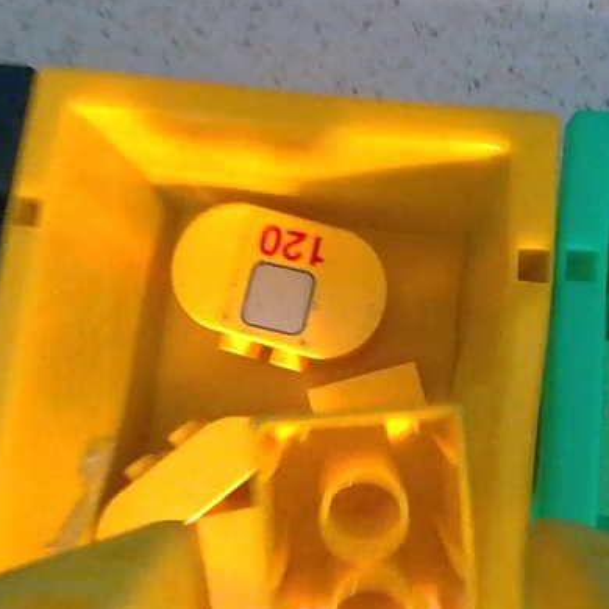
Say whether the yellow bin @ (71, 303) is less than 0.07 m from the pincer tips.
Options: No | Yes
No
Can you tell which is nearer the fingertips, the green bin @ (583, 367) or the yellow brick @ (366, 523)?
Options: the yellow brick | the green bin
the yellow brick
